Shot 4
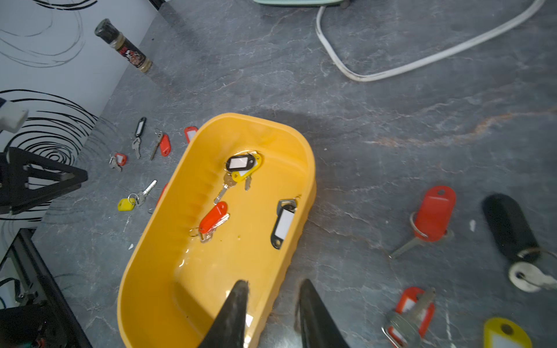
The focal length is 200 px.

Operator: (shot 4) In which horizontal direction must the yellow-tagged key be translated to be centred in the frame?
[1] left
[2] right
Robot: [2]
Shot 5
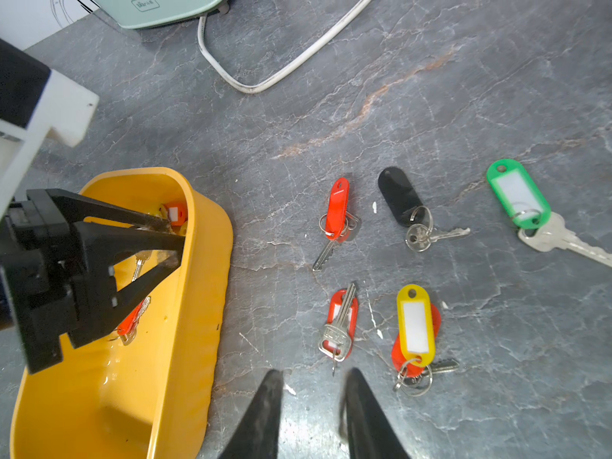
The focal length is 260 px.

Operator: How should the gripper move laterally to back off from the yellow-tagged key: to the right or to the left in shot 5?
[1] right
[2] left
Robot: [2]
